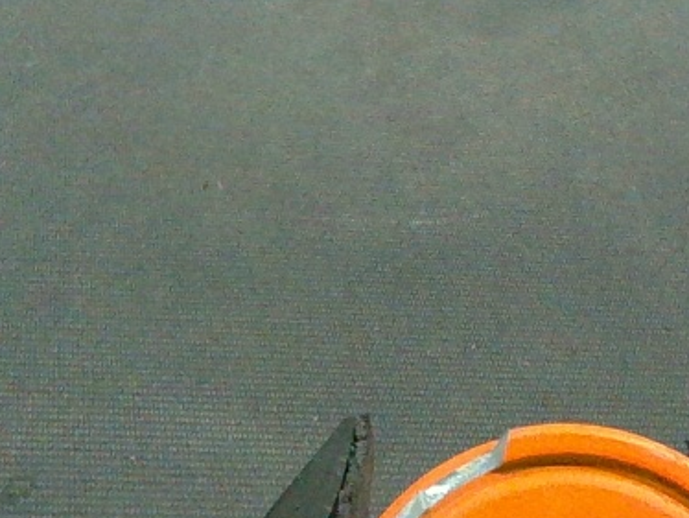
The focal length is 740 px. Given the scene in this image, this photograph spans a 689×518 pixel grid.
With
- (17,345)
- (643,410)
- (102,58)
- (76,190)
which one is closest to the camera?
(643,410)

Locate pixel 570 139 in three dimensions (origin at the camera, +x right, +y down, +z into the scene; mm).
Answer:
(101, -54, 320)

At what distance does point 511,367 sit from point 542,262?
4.8 centimetres

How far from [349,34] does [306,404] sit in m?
0.20

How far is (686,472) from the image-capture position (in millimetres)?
68

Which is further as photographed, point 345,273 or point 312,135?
point 312,135

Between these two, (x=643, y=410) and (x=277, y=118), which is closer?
(x=643, y=410)

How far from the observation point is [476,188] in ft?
1.00

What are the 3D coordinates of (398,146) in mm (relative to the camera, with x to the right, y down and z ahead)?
(24, -50, 324)

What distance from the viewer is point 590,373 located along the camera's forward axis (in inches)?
9.95

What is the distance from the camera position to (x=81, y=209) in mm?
316

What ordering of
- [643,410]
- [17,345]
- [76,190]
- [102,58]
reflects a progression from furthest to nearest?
[102,58] → [76,190] → [17,345] → [643,410]

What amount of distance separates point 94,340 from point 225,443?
6.5cm

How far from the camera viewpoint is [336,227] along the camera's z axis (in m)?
0.30

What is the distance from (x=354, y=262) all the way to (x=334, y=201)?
32 mm

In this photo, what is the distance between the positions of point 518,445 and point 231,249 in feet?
0.77

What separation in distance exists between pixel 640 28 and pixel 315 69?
173 mm

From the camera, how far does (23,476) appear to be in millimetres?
251

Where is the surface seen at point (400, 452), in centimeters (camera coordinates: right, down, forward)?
(1.8, 6.3, 24.3)

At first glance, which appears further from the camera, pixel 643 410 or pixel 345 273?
pixel 345 273

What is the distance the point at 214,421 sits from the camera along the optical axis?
0.26m

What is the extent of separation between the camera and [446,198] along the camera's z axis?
0.30m

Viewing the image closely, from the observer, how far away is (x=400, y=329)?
0.884ft
